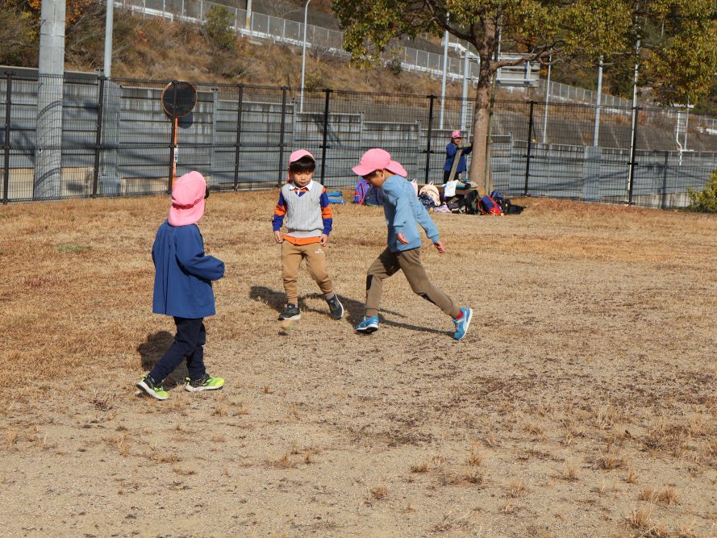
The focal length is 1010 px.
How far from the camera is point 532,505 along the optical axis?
210 inches

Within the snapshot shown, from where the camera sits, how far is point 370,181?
920 centimetres

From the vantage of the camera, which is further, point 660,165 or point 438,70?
point 438,70

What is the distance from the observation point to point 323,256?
31.3 feet

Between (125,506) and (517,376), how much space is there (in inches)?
147

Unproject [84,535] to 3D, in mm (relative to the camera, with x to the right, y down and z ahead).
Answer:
(-1307, 1272, 4814)

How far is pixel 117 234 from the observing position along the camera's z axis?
49.1 ft

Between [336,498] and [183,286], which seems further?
[183,286]

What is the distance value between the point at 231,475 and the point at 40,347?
134 inches

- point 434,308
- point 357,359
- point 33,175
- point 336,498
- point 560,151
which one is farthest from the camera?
point 560,151

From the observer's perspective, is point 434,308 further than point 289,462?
Yes

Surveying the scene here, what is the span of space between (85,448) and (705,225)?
16.1 metres

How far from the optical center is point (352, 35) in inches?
902

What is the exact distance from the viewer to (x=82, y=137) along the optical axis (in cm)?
2060

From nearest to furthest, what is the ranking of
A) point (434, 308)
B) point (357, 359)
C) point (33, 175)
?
point (357, 359), point (434, 308), point (33, 175)

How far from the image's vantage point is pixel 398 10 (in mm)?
22632

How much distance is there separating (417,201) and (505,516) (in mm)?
4198

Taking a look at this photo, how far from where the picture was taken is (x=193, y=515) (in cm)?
509

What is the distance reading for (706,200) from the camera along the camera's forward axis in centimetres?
2640

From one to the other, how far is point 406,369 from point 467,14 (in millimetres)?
14600

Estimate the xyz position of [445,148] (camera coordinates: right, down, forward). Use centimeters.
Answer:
(252, -351, 2935)

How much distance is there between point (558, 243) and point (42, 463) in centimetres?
1137

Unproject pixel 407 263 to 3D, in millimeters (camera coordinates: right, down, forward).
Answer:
(437, -50, 8996)
